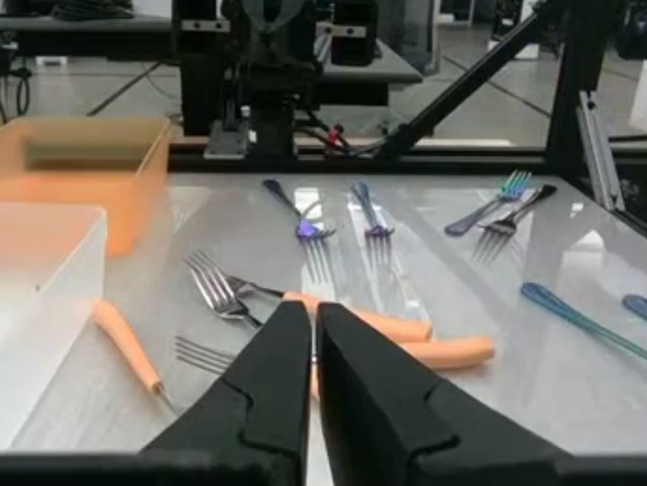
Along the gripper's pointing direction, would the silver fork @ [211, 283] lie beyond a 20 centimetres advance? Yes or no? Yes.
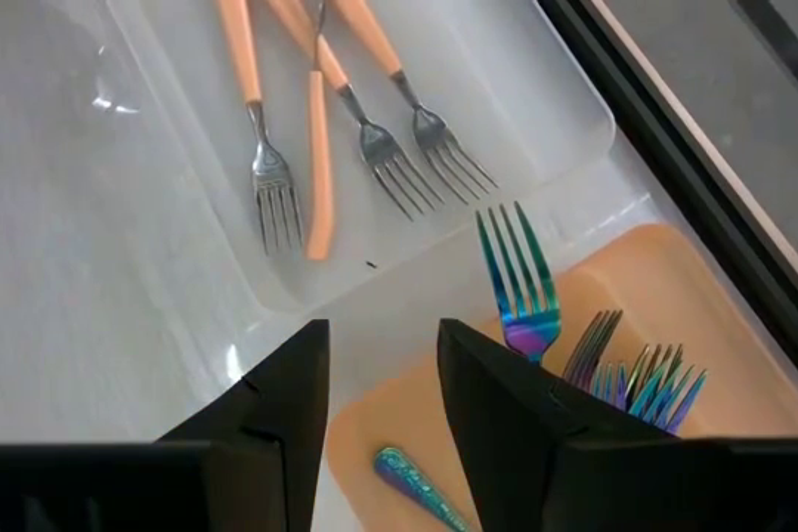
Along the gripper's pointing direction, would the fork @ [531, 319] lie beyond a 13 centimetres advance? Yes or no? No.
